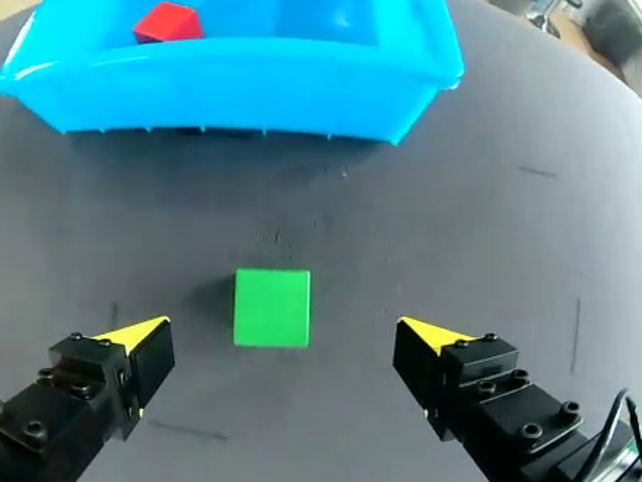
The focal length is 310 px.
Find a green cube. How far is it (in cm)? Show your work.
Pixel: (273, 298)
Edge pixels: (234, 307), (308, 309)
Apparent span = √((308 − 234)² + (309 − 307)²) = 74 px
Physical span ≈ 2.9 cm
Distance = focal length × physical span / apparent span = 310 × 2.9 / 74 = 12.1 cm
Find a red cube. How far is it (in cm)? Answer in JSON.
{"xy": [169, 22], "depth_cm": 14.4}
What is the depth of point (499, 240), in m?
0.151
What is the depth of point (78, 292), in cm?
14.0
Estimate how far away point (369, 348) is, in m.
0.138
